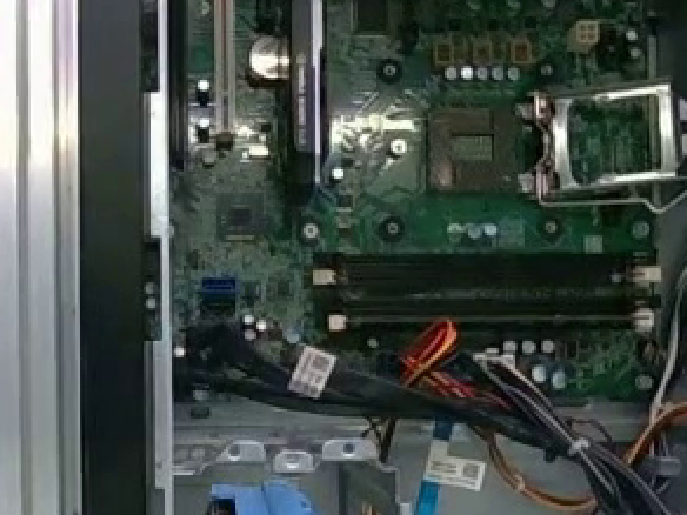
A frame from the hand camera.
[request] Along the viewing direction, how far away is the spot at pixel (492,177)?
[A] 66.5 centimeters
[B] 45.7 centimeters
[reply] B
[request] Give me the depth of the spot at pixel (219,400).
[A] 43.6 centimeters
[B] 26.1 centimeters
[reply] A
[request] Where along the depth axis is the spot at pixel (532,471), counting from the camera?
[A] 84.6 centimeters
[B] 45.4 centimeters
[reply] B
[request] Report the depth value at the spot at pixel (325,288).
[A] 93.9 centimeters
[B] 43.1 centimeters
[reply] B
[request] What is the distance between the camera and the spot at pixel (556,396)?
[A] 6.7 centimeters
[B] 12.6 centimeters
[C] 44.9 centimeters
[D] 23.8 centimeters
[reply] C
